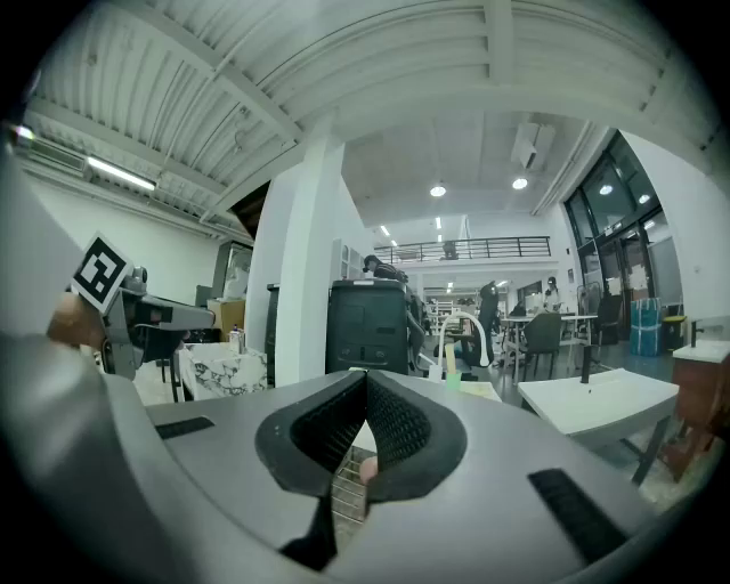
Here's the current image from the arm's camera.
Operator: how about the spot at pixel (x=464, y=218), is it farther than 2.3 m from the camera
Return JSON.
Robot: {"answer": true}
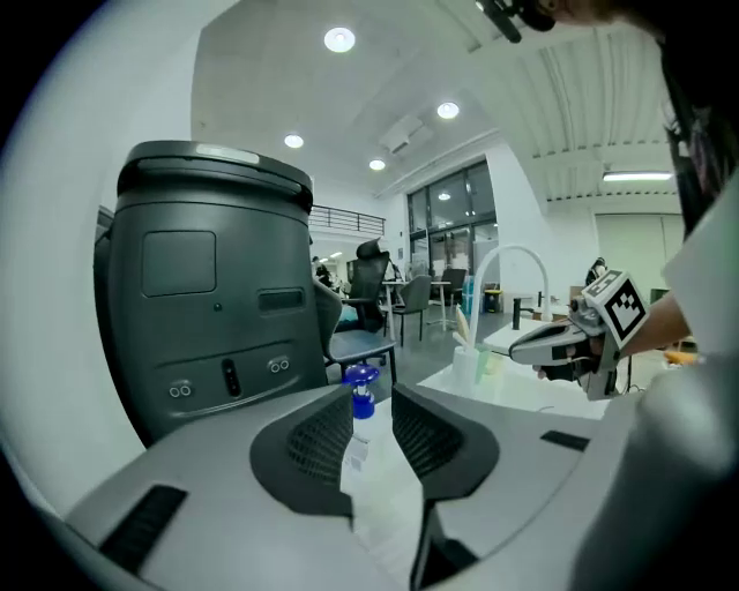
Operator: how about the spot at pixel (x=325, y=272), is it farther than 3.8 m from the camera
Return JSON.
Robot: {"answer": true}
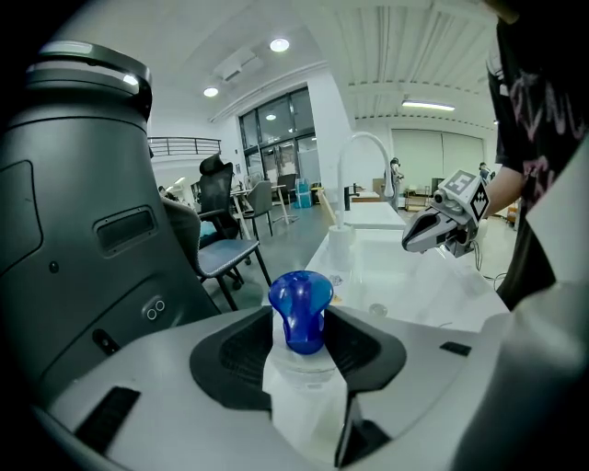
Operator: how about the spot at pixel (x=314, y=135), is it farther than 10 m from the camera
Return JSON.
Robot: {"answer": false}
